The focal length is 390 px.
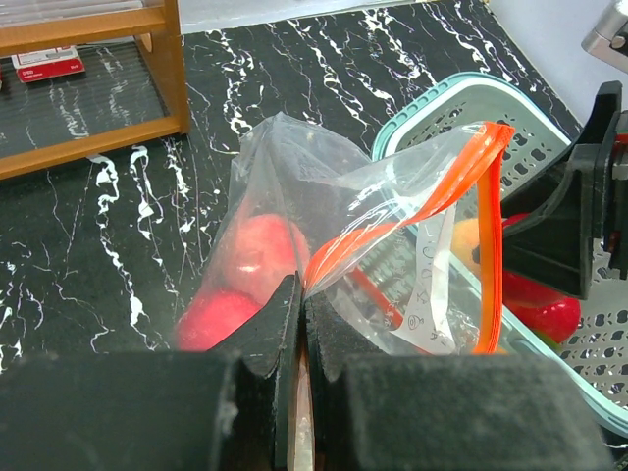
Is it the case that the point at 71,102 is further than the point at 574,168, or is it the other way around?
the point at 71,102

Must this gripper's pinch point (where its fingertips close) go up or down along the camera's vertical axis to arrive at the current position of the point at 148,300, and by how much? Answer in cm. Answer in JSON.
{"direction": "down", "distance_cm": 4.3}

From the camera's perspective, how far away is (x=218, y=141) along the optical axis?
471mm

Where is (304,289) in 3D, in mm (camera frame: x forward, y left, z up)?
(132, 1, -18)

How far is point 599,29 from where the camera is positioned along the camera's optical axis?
0.18 m

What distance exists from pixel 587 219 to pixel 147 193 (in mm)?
397

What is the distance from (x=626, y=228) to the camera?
0.718 feet

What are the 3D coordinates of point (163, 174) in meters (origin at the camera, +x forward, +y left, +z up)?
(0.439, 0.164, 0.073)

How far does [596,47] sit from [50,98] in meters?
0.52

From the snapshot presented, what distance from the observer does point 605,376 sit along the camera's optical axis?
0.32 meters

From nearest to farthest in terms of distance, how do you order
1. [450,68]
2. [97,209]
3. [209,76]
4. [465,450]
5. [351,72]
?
1. [465,450]
2. [97,209]
3. [209,76]
4. [351,72]
5. [450,68]

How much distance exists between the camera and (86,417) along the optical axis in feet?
0.10

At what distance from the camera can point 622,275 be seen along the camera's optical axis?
0.23 metres

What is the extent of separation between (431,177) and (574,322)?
297 mm

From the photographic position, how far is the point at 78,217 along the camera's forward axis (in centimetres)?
39.8

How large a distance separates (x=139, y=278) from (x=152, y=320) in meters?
0.05

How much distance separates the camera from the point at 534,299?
1.035ft

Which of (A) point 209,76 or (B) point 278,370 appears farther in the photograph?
(A) point 209,76

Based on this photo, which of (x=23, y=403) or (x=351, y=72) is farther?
(x=351, y=72)

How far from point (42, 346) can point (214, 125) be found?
30.2cm

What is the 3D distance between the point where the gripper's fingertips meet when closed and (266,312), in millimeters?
42

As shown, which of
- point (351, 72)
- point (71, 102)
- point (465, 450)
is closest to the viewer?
point (465, 450)

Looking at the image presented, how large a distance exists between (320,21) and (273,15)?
2.97 inches

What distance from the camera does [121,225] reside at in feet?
1.33

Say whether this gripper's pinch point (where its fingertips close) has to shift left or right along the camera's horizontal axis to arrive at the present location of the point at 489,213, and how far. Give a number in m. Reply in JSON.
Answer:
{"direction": "right", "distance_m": 0.085}

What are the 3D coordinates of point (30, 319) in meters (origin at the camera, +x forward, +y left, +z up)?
(0.351, 0.255, -0.075)

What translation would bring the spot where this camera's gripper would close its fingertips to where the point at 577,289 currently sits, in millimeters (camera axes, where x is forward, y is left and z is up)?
(95, -176, -14)
